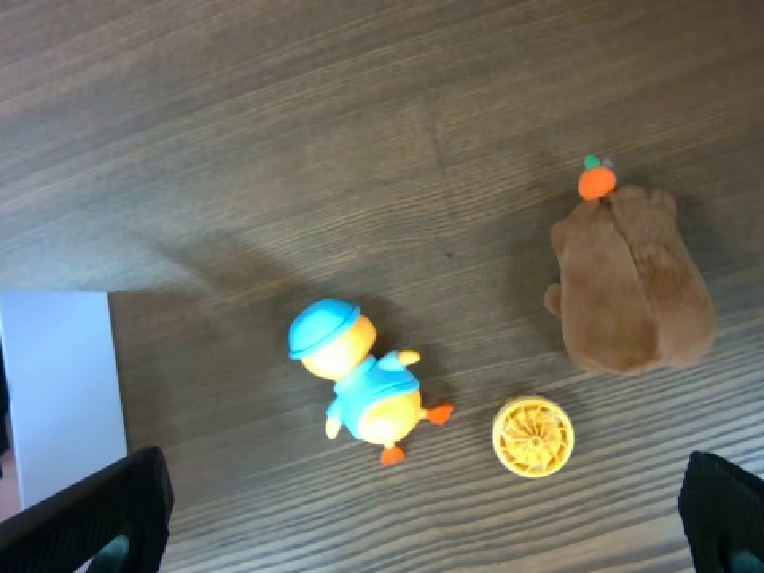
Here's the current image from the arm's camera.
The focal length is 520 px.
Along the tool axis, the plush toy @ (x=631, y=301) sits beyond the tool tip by 17 cm.
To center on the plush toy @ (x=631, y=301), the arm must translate right.
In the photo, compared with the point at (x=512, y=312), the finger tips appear lower.
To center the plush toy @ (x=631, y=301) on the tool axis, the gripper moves 10 cm to the right and 5 cm down.
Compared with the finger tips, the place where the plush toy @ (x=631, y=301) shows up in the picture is higher.
